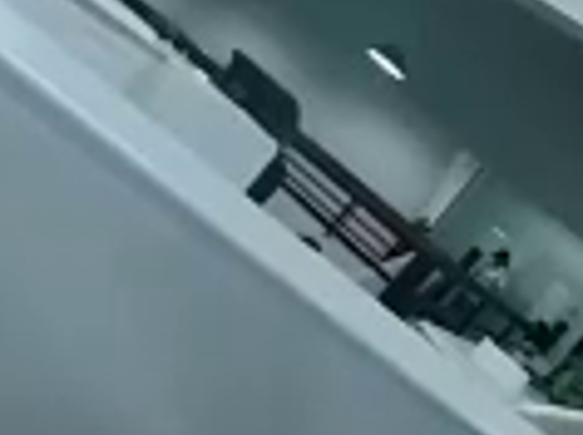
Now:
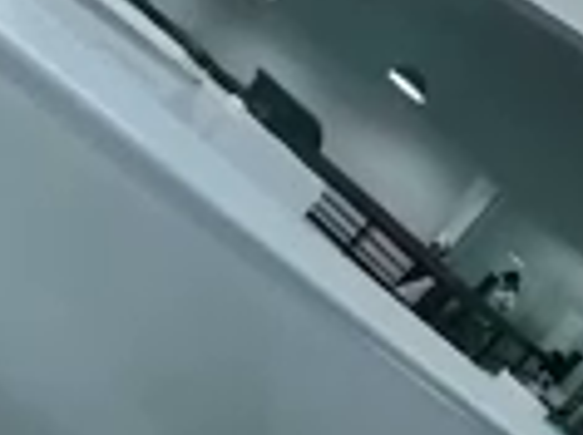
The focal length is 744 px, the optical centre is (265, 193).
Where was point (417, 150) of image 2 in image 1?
[397, 127]
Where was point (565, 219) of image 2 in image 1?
[546, 192]
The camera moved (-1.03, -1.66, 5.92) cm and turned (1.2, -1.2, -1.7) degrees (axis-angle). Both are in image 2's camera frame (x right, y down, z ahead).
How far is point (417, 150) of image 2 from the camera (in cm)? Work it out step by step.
In image 1: (397, 127)
Lens distortion: small
Corrected for the turn = (397, 127) rotated by (-1.2, 1.2, 1.7) degrees = (415, 147)
Parallax in y = 147 - 150 = -3 px, too small to triangulate
Depth: about 547.3 cm
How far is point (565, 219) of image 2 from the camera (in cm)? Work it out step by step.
In image 1: (546, 192)
Lens distortion: too large to triangulate
Depth: about 515.6 cm
